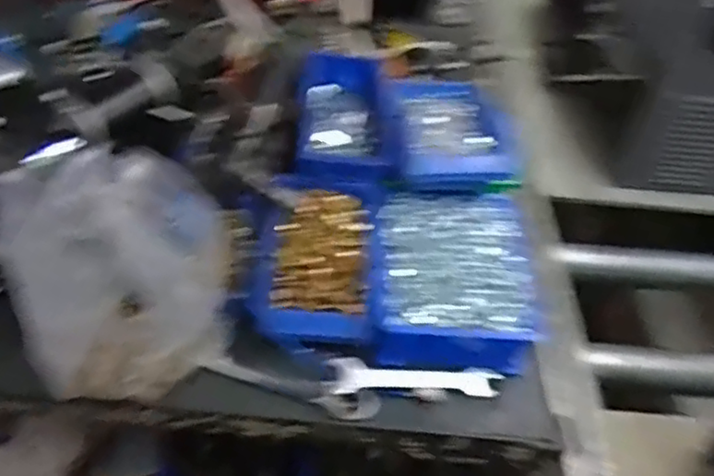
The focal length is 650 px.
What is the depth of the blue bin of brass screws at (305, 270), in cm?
67.7
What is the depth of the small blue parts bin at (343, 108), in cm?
74.2
